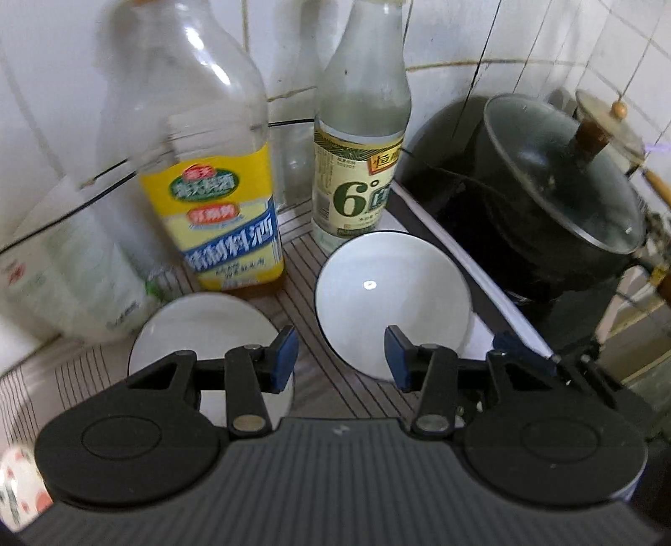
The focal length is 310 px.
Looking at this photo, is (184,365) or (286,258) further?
(286,258)

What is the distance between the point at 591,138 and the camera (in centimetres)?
24.0

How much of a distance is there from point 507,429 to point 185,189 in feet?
0.56

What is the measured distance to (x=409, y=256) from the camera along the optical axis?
0.846 ft

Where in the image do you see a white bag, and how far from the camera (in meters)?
[71,277], 0.166 meters

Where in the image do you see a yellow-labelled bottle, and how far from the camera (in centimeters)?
(222, 219), 17.8 centimeters

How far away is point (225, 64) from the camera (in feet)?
0.39

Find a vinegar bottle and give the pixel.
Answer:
(357, 168)

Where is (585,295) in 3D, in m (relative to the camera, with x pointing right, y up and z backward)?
(0.425, -0.050, -0.416)

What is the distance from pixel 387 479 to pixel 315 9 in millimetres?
257

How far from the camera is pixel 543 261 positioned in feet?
0.94

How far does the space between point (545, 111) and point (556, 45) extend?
0.27 m

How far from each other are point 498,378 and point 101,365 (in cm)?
31.1

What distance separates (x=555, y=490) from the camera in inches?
1.38

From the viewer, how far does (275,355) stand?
10.0 centimetres

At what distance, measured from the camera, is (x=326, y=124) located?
0.632ft

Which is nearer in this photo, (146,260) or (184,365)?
(184,365)

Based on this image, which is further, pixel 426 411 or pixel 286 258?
pixel 286 258

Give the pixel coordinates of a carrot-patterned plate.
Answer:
(19,492)

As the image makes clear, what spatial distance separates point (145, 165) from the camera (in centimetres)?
13.6

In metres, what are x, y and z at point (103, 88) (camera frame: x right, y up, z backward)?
(-0.142, 0.109, -0.131)
